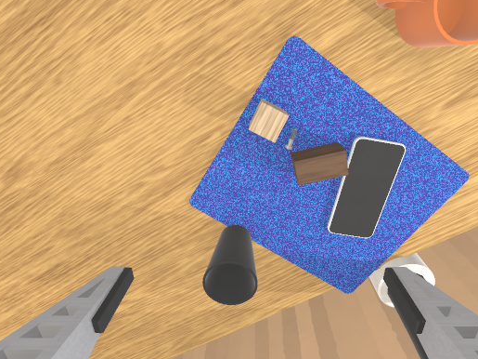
Lining my fingers up with the mug near (453, 16) takes a sideways move of 0.22 meters to the right.
The lateral offset of the phone from the gripper fingertips is 0.15 meters to the right.
The sideways correction needed to align the end effector with the bolt is 0.04 meters to the right.
Measured along the approach axis, the fingertips are short of the mug near (453, 16) by 0.32 meters.
In the pointing direction, the distance still to close between the jaws and the bolt is 0.32 meters.
